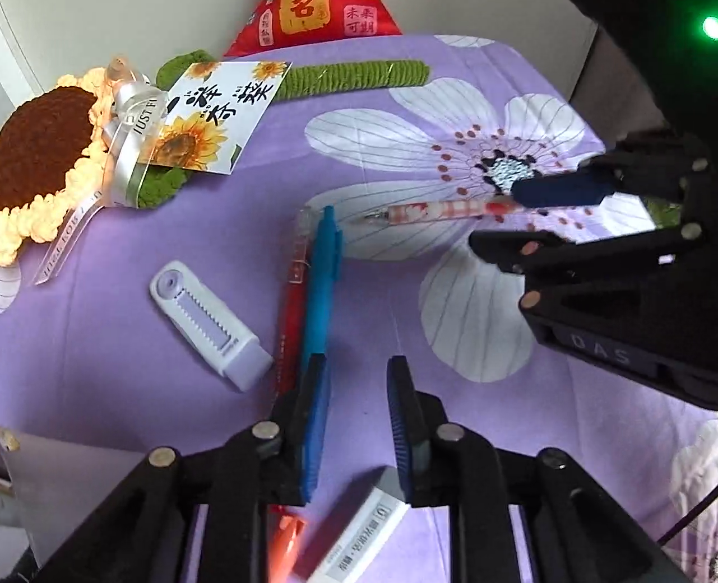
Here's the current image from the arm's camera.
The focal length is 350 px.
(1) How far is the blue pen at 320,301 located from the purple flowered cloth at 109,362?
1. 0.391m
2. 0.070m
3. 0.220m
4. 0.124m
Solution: 4
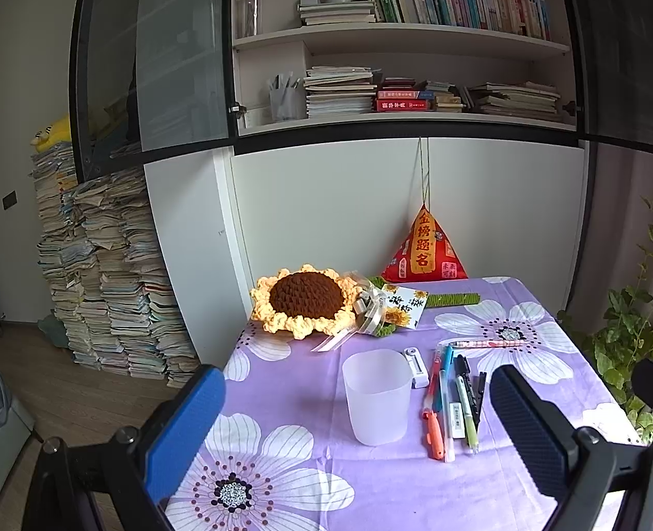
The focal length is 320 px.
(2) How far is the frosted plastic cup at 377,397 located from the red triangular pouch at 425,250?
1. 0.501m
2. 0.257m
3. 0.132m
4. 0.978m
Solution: 1
